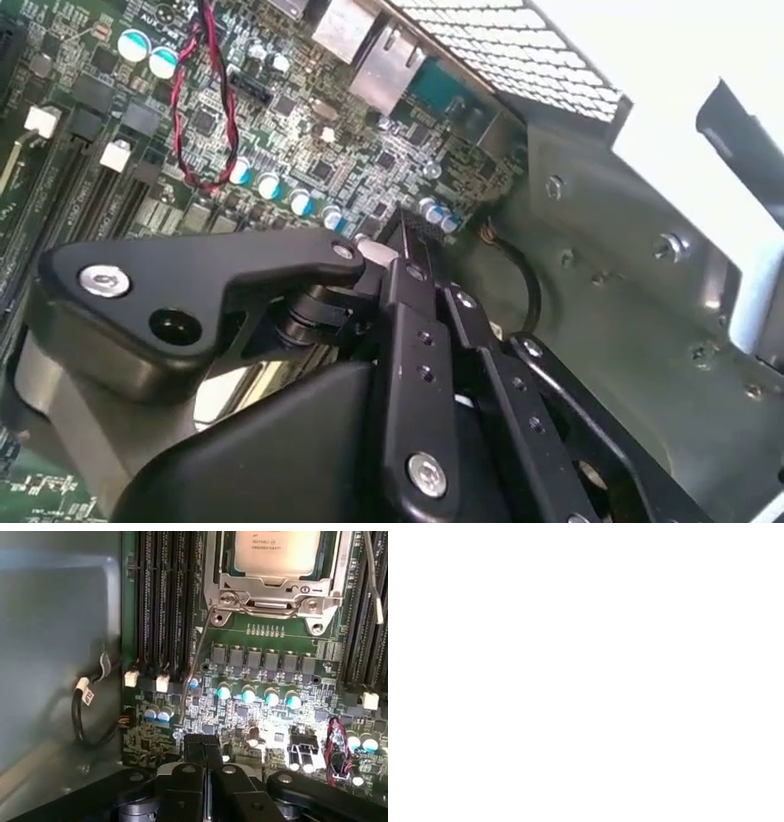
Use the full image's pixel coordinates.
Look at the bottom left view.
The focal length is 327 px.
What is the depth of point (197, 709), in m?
0.214
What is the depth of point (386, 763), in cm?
19.4
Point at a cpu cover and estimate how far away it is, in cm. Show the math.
Position in the image: (275, 596)
Edge pixels: (207, 533), (352, 542)
Apparent size = √((352 - 207)² + (542 - 533)²) = 145 px
Real size ≈ 7.6 cm
Distance = focal length · real size / apparent size = 327 · 7.6 / 145 = 17.1 cm
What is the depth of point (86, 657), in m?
0.185
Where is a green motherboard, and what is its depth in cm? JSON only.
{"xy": [267, 712], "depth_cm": 20.3}
